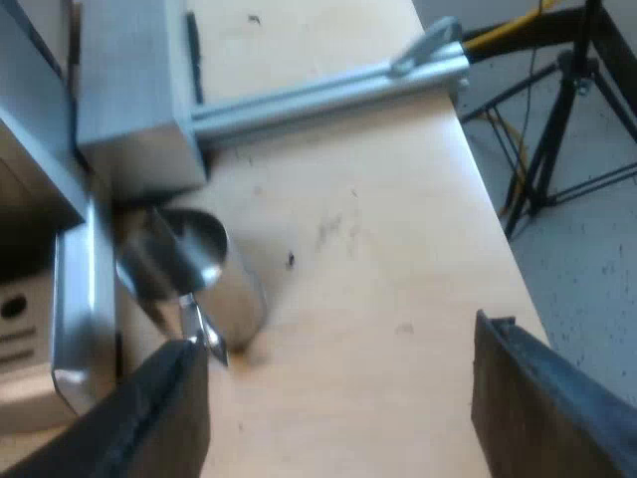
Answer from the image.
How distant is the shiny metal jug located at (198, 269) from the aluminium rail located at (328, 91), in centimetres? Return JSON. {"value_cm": 20.6}
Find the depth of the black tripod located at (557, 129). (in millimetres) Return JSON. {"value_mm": 1090}
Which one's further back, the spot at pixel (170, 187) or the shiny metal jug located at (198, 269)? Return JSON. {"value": "spot at pixel (170, 187)"}
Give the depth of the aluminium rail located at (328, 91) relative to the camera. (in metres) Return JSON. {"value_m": 0.530}
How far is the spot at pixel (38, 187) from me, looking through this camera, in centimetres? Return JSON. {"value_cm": 41.6}
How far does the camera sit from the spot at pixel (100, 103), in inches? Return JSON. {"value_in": 19.1}
